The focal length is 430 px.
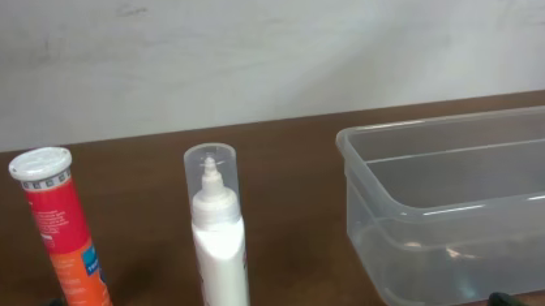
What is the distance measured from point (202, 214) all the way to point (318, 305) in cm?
13.9

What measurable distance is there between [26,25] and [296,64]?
0.352 metres

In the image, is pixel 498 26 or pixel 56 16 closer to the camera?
pixel 56 16

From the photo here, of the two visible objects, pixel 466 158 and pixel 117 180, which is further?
pixel 117 180

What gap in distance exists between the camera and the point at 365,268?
1.160 ft

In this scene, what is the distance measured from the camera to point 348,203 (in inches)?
14.53

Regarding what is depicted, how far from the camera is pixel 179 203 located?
460 millimetres

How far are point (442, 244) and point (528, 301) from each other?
0.110m

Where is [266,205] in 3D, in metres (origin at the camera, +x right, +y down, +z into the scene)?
(-0.006, 0.056, 0.449)

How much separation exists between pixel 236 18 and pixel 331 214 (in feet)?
0.998

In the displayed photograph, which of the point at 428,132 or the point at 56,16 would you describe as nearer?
the point at 428,132

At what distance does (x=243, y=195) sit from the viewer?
1.533ft

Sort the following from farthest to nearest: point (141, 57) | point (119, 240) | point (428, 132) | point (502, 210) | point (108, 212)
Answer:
point (141, 57) > point (108, 212) > point (119, 240) > point (428, 132) > point (502, 210)

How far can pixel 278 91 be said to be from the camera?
0.633 m

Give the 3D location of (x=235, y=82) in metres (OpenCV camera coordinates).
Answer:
(-0.053, -0.101, 0.614)

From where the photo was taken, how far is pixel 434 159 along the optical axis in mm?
387

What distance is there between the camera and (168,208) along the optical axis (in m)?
0.451

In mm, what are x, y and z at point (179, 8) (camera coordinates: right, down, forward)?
(-121, -187, 557)

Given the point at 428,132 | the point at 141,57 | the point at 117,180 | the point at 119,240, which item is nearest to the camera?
the point at 428,132

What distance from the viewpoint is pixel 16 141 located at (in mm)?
591

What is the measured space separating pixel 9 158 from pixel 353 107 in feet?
1.641

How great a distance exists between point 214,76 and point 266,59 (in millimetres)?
78

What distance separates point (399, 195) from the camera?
1.302 feet
